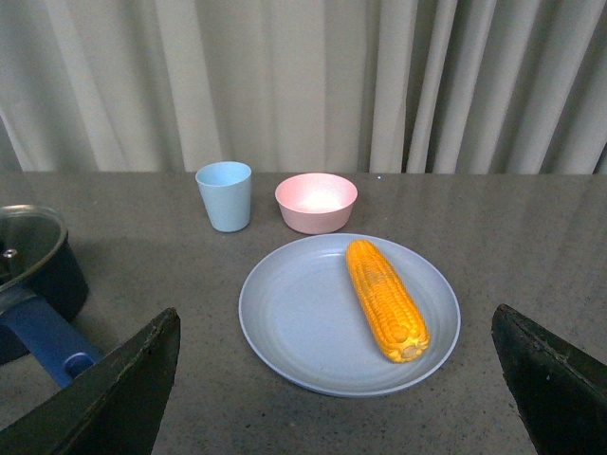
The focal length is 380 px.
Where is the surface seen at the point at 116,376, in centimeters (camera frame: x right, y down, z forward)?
(-3.6, 2.8, 7.2)

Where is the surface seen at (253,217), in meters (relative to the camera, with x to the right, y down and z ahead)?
(-0.077, -0.022, 0.586)

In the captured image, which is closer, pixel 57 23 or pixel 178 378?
pixel 178 378

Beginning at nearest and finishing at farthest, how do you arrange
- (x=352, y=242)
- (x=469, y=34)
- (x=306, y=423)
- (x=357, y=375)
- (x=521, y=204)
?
(x=306, y=423)
(x=357, y=375)
(x=352, y=242)
(x=469, y=34)
(x=521, y=204)

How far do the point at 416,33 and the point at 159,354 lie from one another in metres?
0.635

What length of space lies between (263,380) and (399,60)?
0.504 meters

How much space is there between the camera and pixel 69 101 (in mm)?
684

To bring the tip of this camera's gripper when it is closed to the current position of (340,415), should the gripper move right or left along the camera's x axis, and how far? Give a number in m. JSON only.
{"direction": "right", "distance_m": 0.023}

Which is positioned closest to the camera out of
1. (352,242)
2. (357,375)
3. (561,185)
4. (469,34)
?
(357,375)

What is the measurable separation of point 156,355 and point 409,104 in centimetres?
65.0

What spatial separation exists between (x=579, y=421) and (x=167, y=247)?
0.511m

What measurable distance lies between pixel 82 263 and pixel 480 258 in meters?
0.525

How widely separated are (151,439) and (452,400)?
309 mm

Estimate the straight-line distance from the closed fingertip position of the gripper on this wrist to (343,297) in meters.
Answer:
0.334

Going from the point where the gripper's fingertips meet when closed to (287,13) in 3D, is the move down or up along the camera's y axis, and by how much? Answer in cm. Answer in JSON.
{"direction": "up", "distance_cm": 35.1}

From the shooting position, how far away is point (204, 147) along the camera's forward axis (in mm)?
698

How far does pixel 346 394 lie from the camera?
1.014 feet

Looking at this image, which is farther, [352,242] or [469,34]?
[469,34]

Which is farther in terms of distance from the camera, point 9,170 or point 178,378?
point 9,170

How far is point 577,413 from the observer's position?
2.85 inches

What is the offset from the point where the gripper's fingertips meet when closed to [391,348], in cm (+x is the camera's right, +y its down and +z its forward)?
(7.0, 8.2, 23.6)

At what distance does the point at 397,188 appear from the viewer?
66.0cm

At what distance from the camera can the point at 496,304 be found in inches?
16.66

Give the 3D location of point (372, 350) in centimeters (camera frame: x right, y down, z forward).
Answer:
(6.7, 11.5, 36.7)

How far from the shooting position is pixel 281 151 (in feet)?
2.313

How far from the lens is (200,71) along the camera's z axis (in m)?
0.616

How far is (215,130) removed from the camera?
0.676 meters
